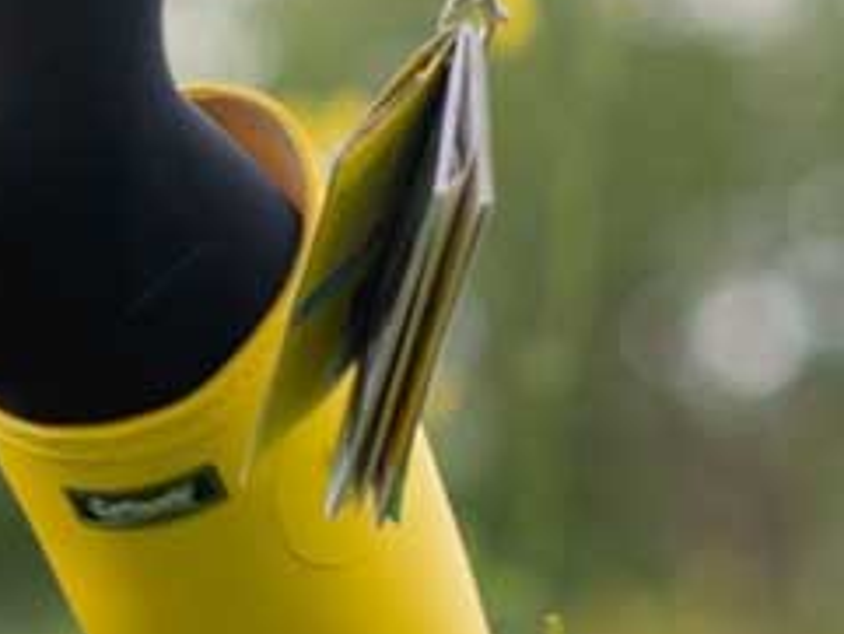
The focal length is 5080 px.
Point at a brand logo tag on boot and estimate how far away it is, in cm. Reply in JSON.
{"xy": [148, 502], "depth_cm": 141.9}
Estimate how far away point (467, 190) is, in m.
1.33
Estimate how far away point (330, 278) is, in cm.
137.6
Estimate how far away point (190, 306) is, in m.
1.38
